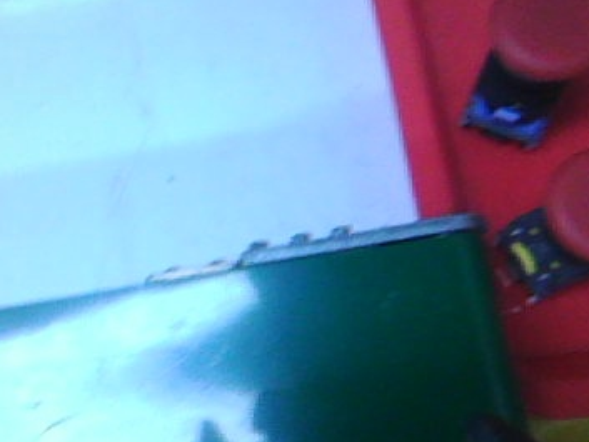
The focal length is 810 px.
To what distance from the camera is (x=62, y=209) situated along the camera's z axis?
348 millimetres

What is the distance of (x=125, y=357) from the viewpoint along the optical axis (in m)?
0.26

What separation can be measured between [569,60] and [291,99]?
12.0 centimetres

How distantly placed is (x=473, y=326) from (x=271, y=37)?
167 millimetres

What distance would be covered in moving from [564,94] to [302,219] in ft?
0.38

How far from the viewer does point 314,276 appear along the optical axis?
0.27m

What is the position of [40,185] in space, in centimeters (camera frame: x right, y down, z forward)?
(-11.1, -1.6, 35.1)

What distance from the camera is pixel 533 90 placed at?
0.989 ft

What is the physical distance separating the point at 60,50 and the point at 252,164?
0.10 m

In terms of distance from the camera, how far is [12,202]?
349 mm

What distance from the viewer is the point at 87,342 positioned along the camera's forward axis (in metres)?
0.26

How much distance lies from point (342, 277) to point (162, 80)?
14.5cm

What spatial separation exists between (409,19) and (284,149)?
0.233 feet

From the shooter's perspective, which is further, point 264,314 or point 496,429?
point 264,314

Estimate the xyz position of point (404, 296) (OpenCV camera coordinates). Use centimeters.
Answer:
(3.5, 2.4, 26.5)

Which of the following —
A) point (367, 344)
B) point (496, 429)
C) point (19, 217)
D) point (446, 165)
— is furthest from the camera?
point (19, 217)

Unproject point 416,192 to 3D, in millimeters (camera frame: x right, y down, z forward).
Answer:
(46, -11, 319)

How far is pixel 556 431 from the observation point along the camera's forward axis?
310mm

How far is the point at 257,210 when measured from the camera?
34.6 centimetres

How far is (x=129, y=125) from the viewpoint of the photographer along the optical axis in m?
0.36

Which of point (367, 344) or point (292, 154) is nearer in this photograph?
point (367, 344)

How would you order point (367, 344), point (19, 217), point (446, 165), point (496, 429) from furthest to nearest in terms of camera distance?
1. point (19, 217)
2. point (446, 165)
3. point (367, 344)
4. point (496, 429)
